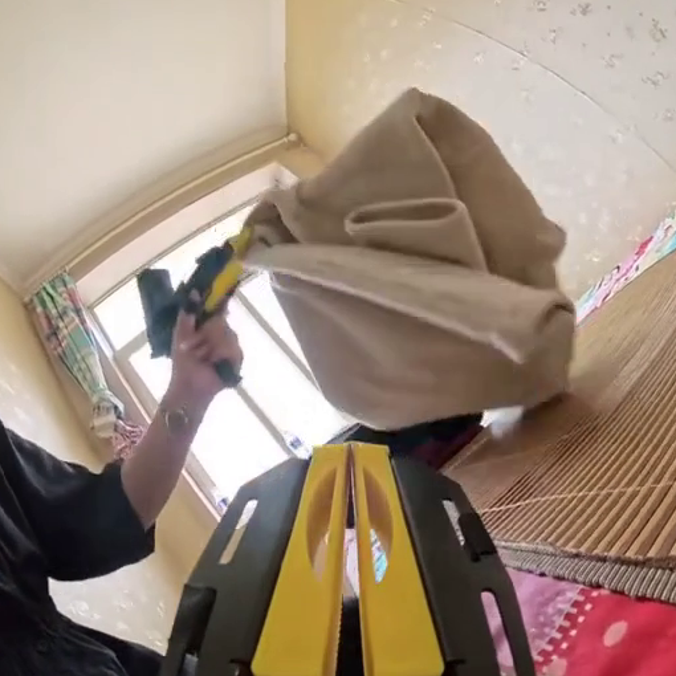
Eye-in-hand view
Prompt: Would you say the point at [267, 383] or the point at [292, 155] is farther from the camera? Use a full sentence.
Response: As for the point at [267, 383] and the point at [292, 155], the farther away is the point at [292, 155].

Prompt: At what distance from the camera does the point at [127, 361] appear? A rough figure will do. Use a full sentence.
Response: The range from the camera to the point at [127, 361] is 2.8 m.

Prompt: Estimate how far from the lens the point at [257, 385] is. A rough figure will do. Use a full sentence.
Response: The camera's distance to the point at [257, 385] comes out to 2.9 m.

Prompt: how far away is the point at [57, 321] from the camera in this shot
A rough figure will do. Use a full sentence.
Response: The distance from the camera to the point at [57, 321] is 2.6 m.

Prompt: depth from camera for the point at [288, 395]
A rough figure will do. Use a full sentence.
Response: From the lens, the point at [288, 395] is about 2.8 m away.

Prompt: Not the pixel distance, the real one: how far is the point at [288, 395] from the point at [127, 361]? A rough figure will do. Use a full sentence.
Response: The distance separating the point at [288, 395] and the point at [127, 361] is roughly 1.4 m.

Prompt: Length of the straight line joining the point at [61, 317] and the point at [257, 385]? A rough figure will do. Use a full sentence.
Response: Measured in 3D, the distance from the point at [61, 317] to the point at [257, 385] is 1.7 m.

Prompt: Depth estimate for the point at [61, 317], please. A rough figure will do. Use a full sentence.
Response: From the lens, the point at [61, 317] is about 2.6 m away.

